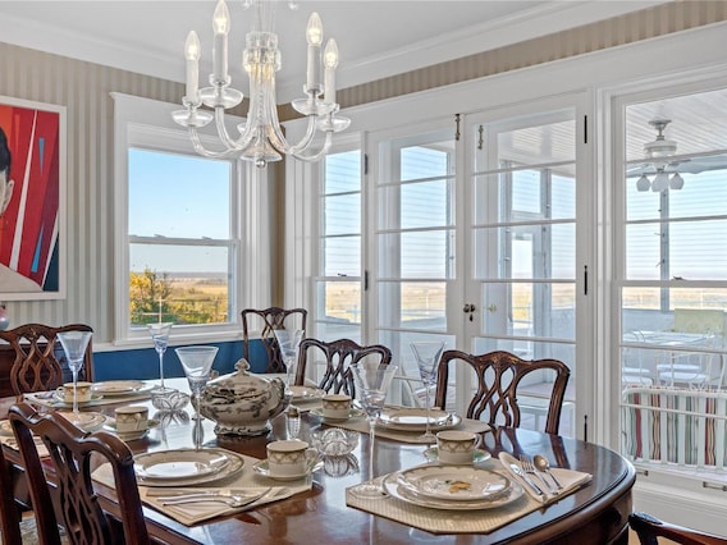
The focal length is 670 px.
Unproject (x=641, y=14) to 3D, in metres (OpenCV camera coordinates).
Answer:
(1.29, -1.20, 3.16)

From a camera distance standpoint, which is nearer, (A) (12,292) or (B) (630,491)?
(B) (630,491)

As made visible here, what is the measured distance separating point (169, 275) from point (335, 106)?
2.17 metres

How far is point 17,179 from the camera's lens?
3568 millimetres

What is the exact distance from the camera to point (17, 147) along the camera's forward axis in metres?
3.58

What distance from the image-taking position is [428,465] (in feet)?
4.92

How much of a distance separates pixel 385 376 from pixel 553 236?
210 cm

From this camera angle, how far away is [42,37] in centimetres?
365

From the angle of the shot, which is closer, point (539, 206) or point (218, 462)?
point (218, 462)

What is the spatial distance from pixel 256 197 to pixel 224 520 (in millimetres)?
3692

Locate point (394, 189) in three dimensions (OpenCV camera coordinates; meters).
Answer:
(0.20, -0.52, 4.24)

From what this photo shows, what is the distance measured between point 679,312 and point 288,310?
8.02 feet

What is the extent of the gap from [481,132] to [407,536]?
2.96m

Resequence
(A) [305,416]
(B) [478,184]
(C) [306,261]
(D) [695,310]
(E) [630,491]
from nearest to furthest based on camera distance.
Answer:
1. (E) [630,491]
2. (A) [305,416]
3. (D) [695,310]
4. (B) [478,184]
5. (C) [306,261]

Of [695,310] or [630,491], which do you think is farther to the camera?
[695,310]

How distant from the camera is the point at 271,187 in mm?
4852

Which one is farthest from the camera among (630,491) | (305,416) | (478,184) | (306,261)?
(306,261)

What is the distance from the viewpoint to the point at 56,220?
3713 millimetres

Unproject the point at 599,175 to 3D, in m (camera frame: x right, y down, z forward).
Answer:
(1.15, -0.47, 3.30)

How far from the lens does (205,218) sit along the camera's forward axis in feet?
14.9

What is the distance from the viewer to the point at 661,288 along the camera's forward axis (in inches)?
125

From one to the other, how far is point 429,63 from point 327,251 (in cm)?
147

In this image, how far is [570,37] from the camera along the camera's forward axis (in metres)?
3.39
